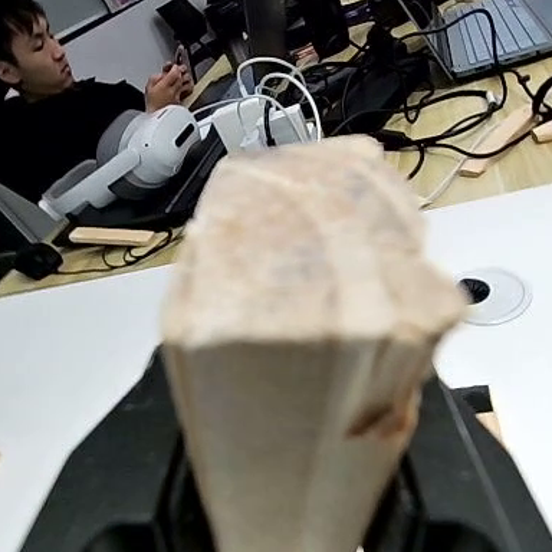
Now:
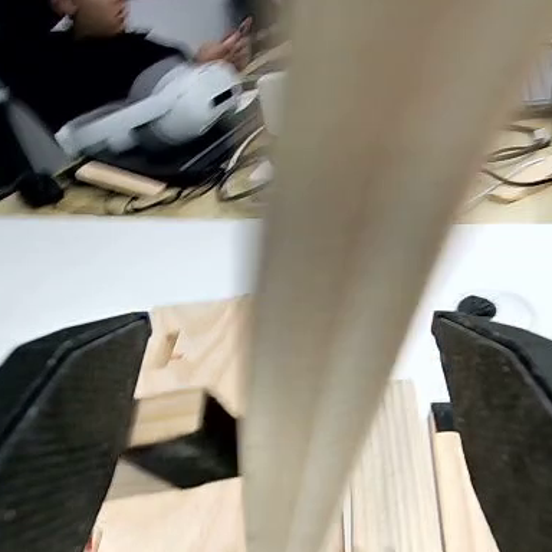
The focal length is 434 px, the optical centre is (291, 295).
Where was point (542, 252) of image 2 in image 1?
[518, 219]
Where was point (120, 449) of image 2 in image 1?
on the gripper
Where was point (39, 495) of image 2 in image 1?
on the gripper
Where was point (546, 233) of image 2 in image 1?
[518, 199]
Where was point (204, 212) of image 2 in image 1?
hidden
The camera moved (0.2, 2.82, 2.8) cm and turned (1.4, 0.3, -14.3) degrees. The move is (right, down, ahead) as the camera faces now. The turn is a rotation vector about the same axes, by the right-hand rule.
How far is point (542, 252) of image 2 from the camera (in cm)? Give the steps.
Match in image 1: (518, 219)
Lens distortion: small
Without the rotation = (518, 219) rotated by (-1.4, -0.3, 14.3) degrees = (525, 288)
Shift in y = 288 - 252 = 36 px
Pixels from centre = 288 - 295 = -7 px
Depth = (focal length · move down - pixels from centre · move ahead) / shift = (434 · 2.82 - (-7) · 2.8) / 36 = (1223.88 - (-19.6)) / 36 = 1243.48 / 36 = 34.5 cm
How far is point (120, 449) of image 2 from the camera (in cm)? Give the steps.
Match in image 1: it moves with the camera, so can't triangulate
Depth by eye ≈ 8.6 cm
